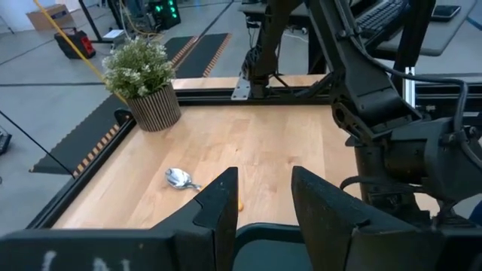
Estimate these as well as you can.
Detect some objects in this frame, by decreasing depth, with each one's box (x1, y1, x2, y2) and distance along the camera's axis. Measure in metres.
1. cardboard box: [26, 5, 74, 31]; 4.798 m
2. black keyboard: [0, 132, 12, 155]; 2.272 m
3. black floor mat: [30, 34, 227, 175]; 2.035 m
4. black keyboard: [356, 0, 407, 38]; 0.810 m
5. potted plant: [102, 38, 181, 132]; 0.576 m
6. silver spoon: [165, 168, 202, 191]; 0.517 m

